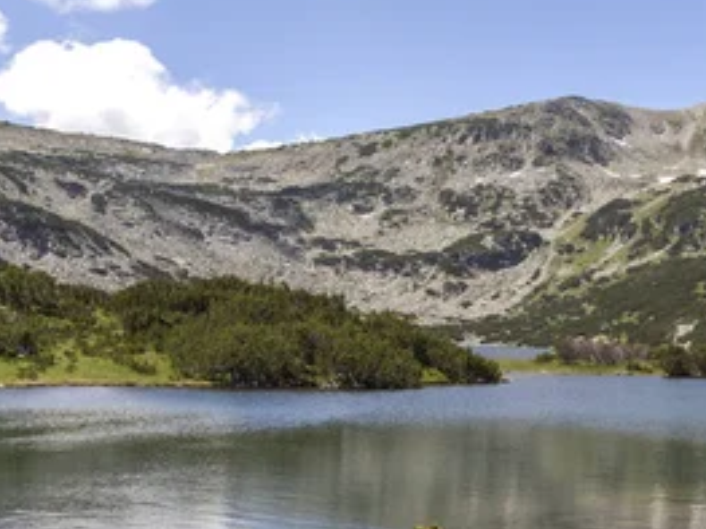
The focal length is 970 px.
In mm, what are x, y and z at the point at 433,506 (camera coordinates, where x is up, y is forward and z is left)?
(-13626, 53424, -4544)

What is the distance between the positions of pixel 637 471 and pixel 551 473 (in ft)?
20.7

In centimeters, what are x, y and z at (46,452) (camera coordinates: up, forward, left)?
(-1455, 7545, 2323)

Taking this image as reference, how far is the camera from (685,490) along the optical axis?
57.8 metres

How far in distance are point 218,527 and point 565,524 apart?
57.0 feet

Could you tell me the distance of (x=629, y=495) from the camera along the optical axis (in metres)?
55.9

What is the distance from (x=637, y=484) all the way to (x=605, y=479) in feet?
9.13

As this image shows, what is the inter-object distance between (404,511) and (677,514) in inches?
584

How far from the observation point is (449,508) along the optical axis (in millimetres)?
52327

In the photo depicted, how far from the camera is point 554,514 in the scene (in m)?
50.5

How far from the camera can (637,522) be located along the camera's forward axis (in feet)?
157

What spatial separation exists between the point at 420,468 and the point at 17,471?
27.1 metres

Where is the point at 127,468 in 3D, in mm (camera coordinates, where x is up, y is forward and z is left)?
(-14354, 68195, 15598)

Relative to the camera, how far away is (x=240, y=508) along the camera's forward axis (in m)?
53.2

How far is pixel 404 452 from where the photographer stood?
77133 millimetres

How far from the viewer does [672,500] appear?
54.1m

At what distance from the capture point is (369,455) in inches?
2972

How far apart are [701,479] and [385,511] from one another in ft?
77.5
